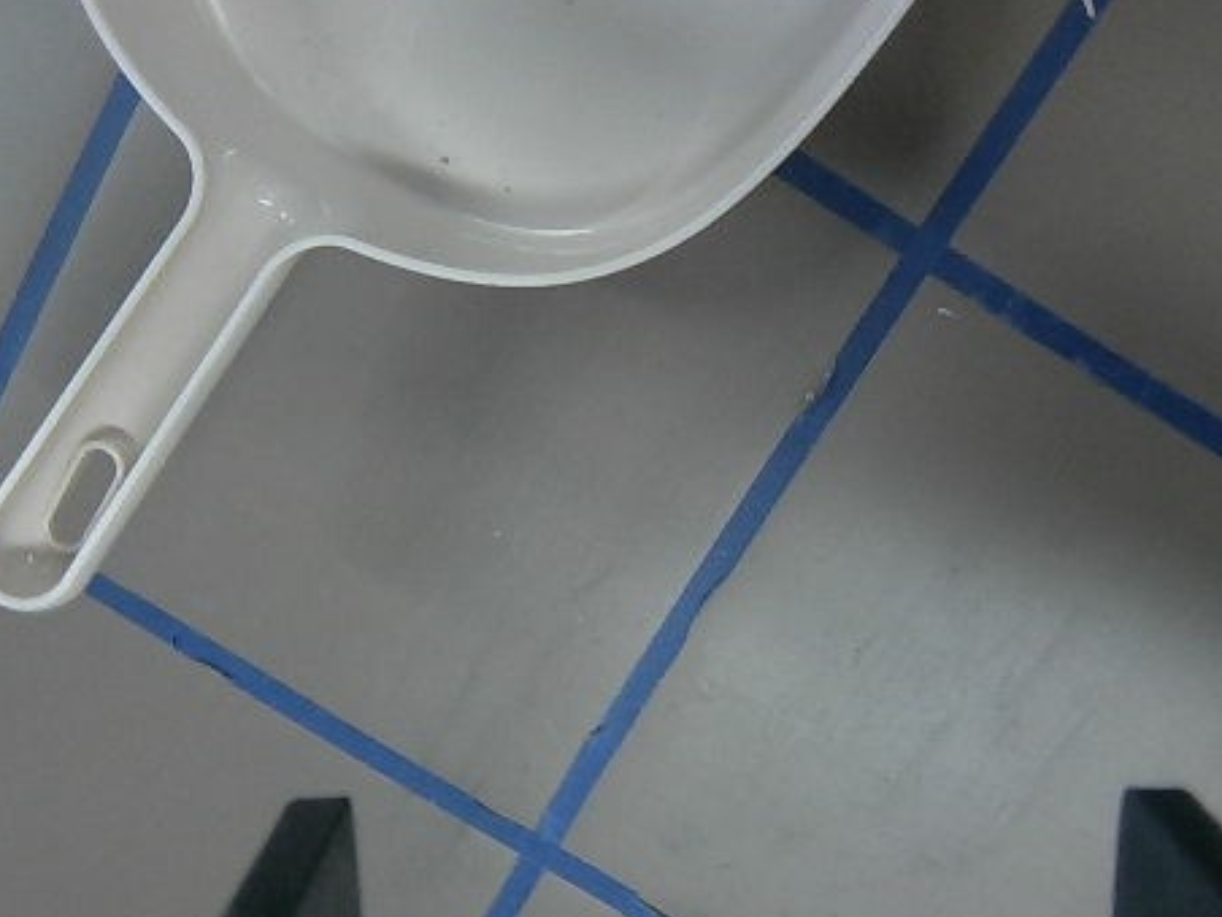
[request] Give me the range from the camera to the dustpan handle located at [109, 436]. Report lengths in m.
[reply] Approximately 0.334 m.
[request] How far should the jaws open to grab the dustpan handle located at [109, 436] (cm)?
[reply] Approximately 3.0 cm.
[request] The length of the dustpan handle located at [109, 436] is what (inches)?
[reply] Approximately 5.0 in.
